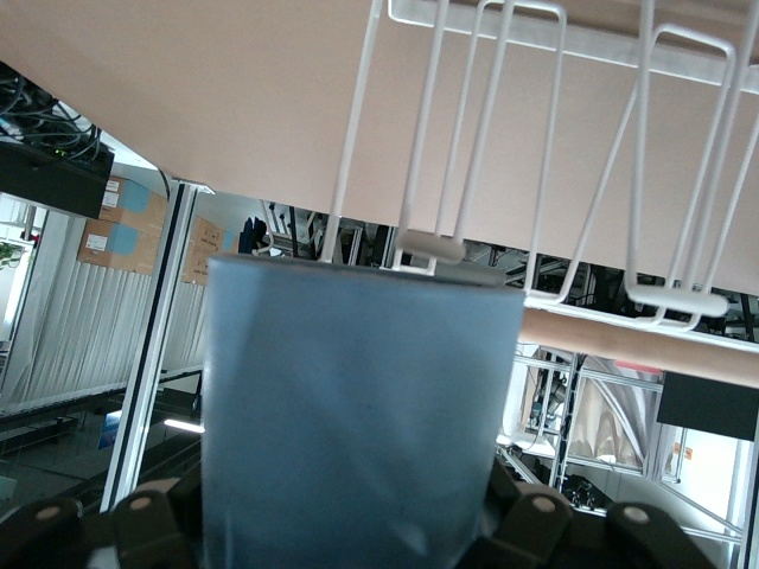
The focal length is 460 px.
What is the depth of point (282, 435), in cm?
9.2
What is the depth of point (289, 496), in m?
0.09
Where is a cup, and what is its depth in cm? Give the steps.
Pixel: (356, 391)
Edges: (203, 411), (498, 425)
Size in pixels = √((498 − 203)² + (425 − 411)²) = 295 px
Physical size ≈ 6.3 cm
Depth = focal length × physical size ÷ size in pixels = 460 × 6.3 ÷ 295 = 9.8 cm
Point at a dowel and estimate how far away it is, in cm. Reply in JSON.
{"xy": [640, 347], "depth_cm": 17.5}
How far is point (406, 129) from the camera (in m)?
0.43
